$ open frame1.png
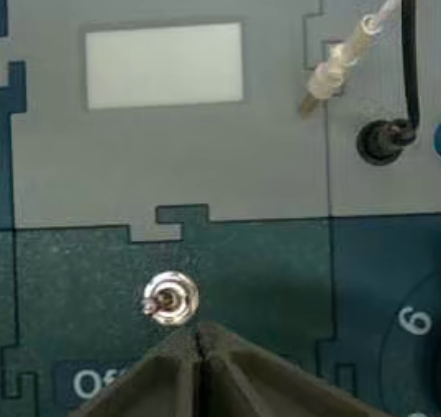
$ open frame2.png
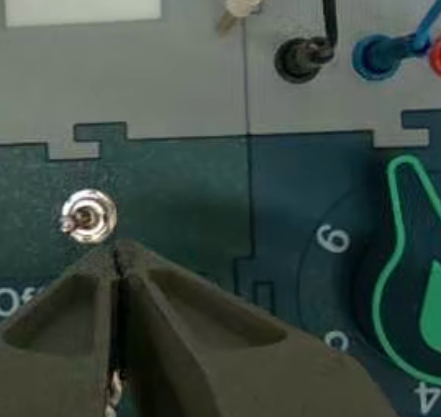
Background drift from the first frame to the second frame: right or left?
left
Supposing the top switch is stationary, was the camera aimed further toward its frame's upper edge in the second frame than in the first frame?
no
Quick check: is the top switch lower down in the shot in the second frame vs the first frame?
no
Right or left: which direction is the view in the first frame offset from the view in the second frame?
left
